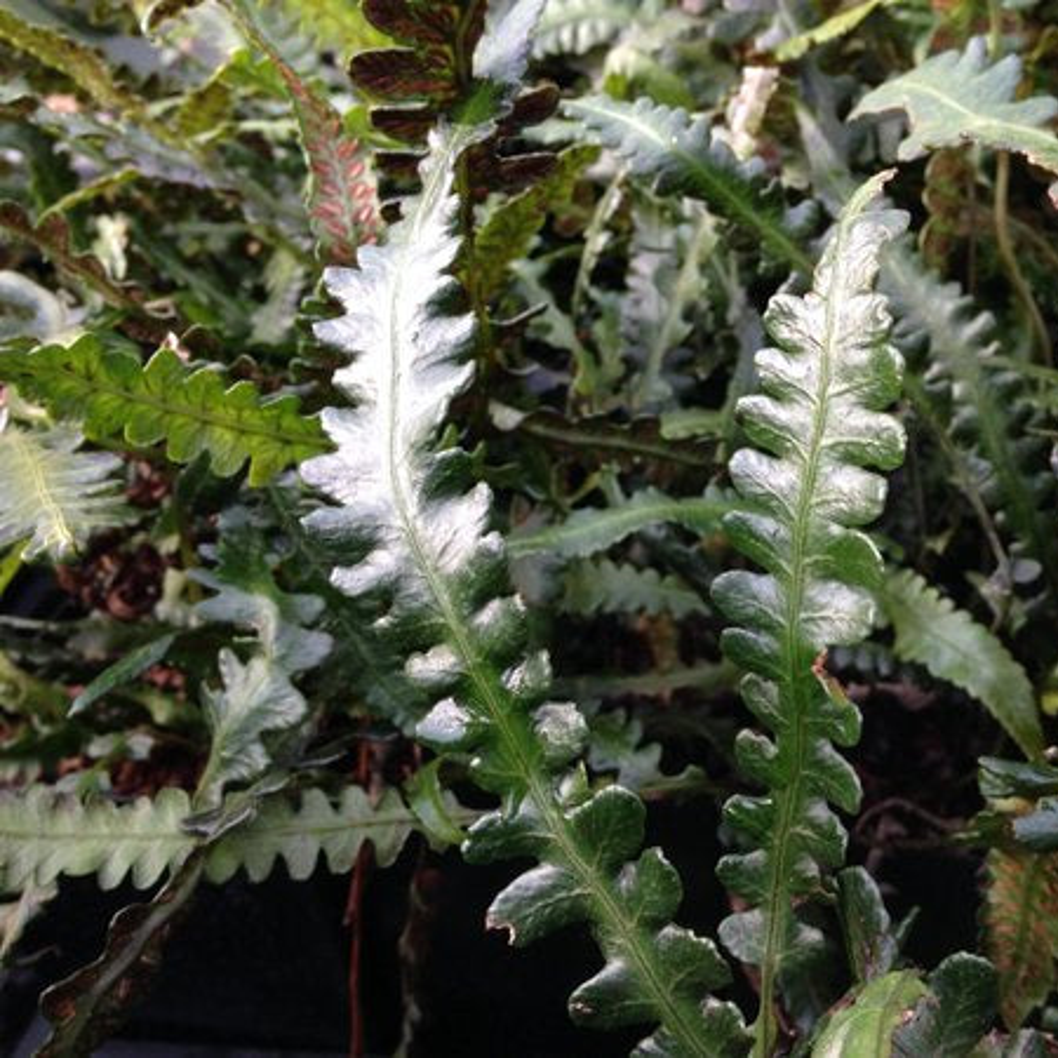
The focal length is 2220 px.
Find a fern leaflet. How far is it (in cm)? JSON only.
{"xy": [805, 581], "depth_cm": 37.5}
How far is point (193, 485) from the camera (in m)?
0.50
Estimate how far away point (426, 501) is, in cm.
38.4
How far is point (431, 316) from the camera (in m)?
0.40
